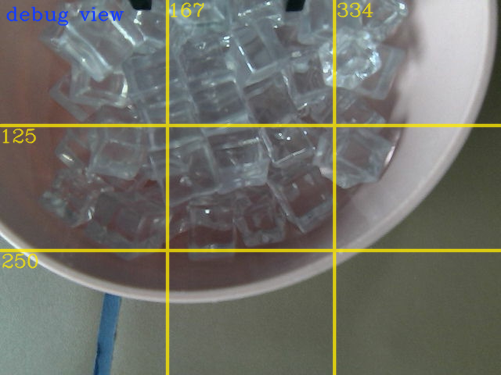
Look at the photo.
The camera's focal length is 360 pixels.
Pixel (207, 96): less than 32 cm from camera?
Yes.
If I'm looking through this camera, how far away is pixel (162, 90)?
Roughly 15.8 cm.
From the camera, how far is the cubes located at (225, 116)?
Roughly 15.8 cm.
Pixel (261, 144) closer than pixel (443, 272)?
Yes.
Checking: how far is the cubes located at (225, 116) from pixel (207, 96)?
Roughly 1.2 cm.
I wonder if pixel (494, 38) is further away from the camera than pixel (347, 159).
No.
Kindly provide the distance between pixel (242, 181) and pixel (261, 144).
Roughly 1.8 cm.
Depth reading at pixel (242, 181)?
Roughly 16.0 cm.
